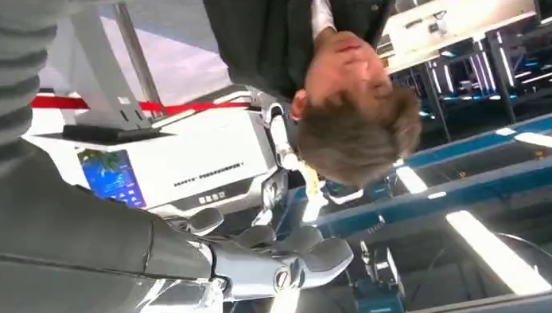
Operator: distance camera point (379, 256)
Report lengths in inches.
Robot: It's 82 in away.
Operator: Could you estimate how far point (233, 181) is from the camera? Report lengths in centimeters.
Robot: Somewhere near 638 cm.
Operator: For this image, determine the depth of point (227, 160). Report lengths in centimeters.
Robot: It's 633 cm away.
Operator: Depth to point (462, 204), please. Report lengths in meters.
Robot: Depth: 3.39 m.
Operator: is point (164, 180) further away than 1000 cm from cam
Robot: no
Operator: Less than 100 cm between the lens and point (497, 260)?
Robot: no
